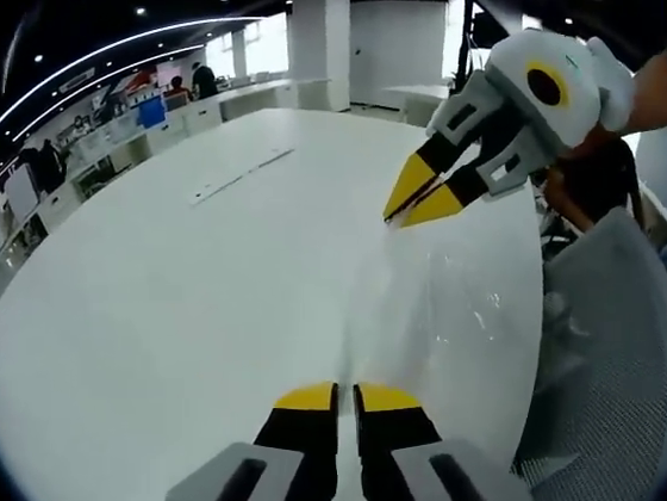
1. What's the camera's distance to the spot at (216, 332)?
0.234 meters
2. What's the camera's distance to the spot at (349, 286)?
0.277 meters
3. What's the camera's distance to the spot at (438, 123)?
0.146 meters
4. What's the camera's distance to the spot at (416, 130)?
0.760 meters
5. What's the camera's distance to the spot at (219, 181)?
0.491 meters
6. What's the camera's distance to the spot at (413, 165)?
0.157 meters
